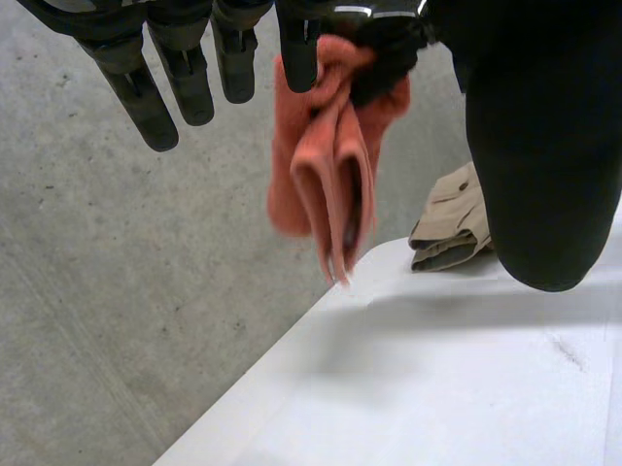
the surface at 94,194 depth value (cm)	59
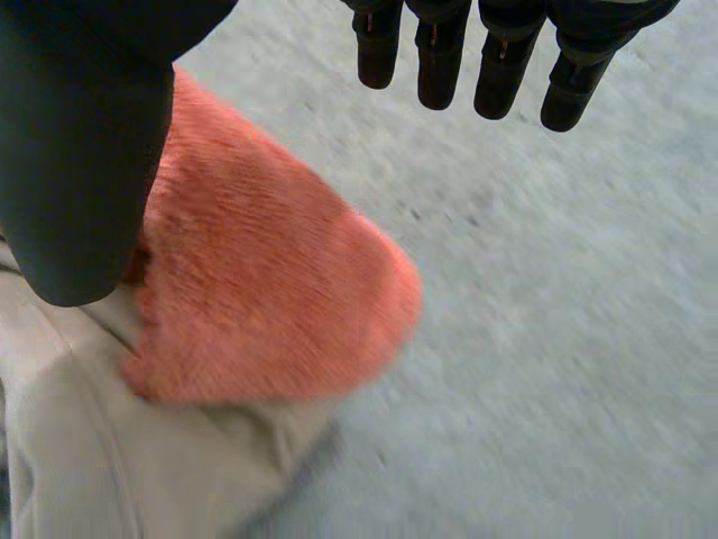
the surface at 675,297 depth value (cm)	56
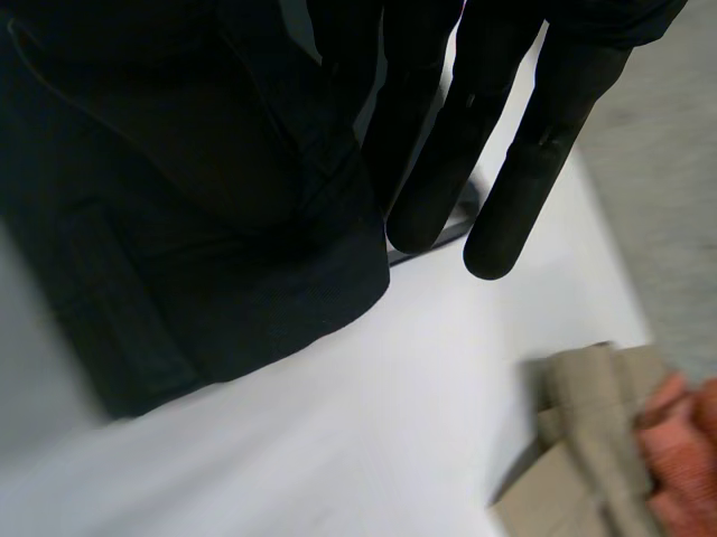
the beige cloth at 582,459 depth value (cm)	29
